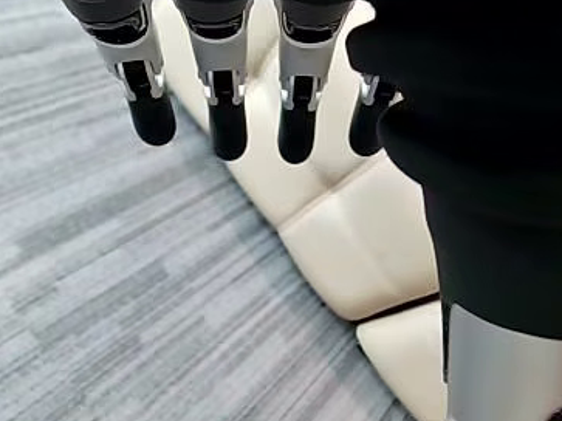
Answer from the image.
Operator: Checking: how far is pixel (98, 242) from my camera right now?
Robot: Roughly 686 mm
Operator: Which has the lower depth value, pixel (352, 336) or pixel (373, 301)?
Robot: Pixel (373, 301)
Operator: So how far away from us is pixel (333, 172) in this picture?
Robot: Roughly 660 mm
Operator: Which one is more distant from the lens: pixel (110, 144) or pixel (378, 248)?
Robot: Pixel (110, 144)
